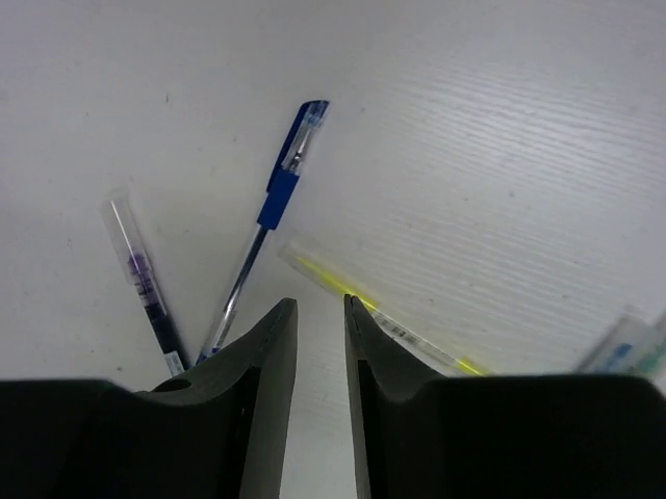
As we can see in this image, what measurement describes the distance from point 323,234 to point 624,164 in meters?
0.143

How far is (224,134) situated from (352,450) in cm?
17.8

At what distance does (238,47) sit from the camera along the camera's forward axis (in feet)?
0.637

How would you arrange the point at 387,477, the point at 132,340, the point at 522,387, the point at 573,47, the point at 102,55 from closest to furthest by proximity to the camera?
the point at 522,387, the point at 387,477, the point at 573,47, the point at 102,55, the point at 132,340

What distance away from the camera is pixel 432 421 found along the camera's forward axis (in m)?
0.038

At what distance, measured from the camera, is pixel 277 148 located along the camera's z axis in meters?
0.200

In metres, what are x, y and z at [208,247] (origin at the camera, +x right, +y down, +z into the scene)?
(-0.065, -0.002, 0.211)

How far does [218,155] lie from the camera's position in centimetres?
20.3

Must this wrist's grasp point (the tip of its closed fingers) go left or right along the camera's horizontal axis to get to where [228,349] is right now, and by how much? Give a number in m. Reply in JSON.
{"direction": "left", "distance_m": 0.020}

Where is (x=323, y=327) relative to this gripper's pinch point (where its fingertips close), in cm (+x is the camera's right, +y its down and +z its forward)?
(-0.1, 2.0, 6.3)

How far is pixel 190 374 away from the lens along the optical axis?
0.081 meters

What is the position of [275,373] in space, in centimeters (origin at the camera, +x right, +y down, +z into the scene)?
(-1.5, 3.1, 10.4)

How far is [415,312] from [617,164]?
11.5 centimetres

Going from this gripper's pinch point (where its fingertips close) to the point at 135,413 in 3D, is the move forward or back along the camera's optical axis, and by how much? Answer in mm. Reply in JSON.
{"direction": "back", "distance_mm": 109}

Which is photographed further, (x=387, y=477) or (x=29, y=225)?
(x=29, y=225)

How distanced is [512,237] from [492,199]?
21mm

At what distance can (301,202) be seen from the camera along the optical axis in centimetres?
20.3

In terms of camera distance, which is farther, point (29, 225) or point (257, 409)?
point (29, 225)

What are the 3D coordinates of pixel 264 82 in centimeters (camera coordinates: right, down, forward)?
(-3.4, -8.1, 19.6)

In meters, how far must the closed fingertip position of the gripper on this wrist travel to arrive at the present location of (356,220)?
0.065

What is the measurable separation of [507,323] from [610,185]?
8.0 centimetres

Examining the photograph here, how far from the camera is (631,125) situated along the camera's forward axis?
18.3 centimetres

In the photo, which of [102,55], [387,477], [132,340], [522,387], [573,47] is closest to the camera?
[522,387]

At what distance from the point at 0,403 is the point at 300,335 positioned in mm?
183

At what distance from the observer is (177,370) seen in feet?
0.719

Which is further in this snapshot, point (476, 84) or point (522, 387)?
point (476, 84)

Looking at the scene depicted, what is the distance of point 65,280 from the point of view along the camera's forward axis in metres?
0.222
